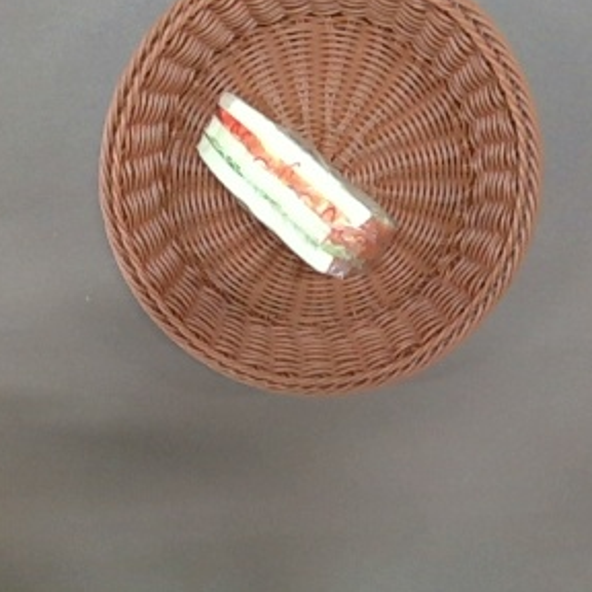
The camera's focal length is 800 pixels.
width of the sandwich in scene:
0.051 m
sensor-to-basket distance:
0.589 m
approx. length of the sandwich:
0.139 m
